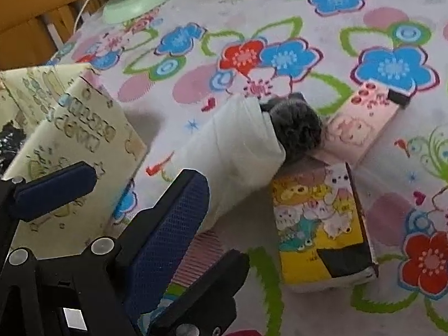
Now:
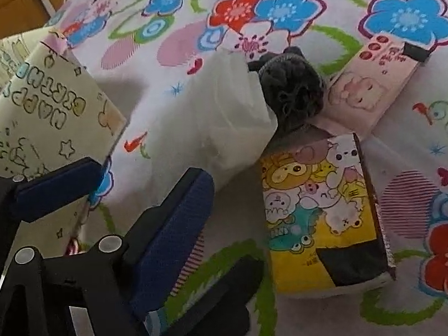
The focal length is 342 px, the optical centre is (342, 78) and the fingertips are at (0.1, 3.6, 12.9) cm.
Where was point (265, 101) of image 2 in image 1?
[276, 137]
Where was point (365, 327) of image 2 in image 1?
[354, 315]
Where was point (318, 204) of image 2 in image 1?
[317, 216]
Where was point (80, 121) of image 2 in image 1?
[110, 146]
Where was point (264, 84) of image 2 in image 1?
[274, 123]
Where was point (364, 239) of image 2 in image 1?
[354, 242]
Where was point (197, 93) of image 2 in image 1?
[220, 129]
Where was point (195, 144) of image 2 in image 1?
[219, 169]
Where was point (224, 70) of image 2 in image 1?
[244, 110]
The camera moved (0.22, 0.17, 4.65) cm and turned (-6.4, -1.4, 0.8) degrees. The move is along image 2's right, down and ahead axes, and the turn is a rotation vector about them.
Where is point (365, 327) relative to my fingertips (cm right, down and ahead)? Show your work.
Same point in image 1: (354, 315)
Lens distortion: large, but it mostly cancels out here
Without the rotation = (354, 315) rotated by (6.4, 1.4, -0.8) degrees = (364, 262)
Parallax in y = 262 − 327 = -65 px
Pixels from centre = 262 − 78 = 184 px
Depth = (focal length × move down − pixels from centre × move ahead) / parallax = (342 × 0.17 − 184 × 4.65) / (-65) = (58.14 − 855.6) / (-65) = -797.46 / (-65) = 12.3 cm
Right of the camera ≈ 1.0 cm
Down from the camera ≈ 11.2 cm
From the fingertips = (right, down, depth) − fingertips = (1.0, 11.2, 12.3) − (0.1, 3.6, 12.9) = (0.9, 7.6, -0.6) cm
Between the fingers? no
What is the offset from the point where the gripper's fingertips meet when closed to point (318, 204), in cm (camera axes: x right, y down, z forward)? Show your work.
Same point in image 1: (317, 216)
Lens distortion: too large to triangulate
Depth by eye ≈ 14.3 cm
Right of the camera ≈ -1.1 cm
Down from the camera ≈ 5.5 cm
From the fingertips = (right, down, depth) − fingertips = (-1.1, 5.5, 14.3) − (0.1, 3.6, 12.9) = (-1.2, 1.9, 1.4) cm
Between the fingers? no
